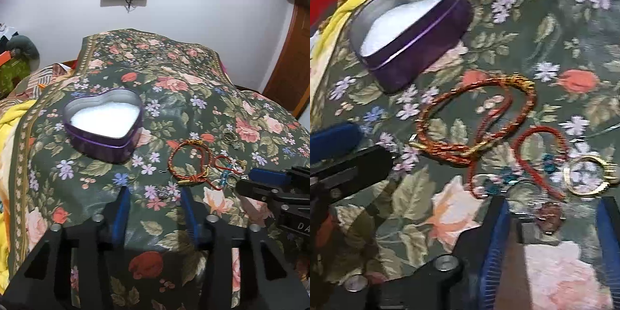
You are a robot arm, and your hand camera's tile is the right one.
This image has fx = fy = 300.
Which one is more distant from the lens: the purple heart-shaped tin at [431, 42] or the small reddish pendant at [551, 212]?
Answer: the purple heart-shaped tin
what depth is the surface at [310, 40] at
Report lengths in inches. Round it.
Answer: 30 in
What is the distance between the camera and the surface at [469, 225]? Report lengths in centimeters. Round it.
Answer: 14 cm
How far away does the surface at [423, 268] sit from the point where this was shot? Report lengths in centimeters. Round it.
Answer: 8 cm
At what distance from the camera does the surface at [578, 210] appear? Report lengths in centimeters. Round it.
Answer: 12 cm
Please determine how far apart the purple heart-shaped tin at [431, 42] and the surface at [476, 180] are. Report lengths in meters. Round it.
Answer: 0.10 m
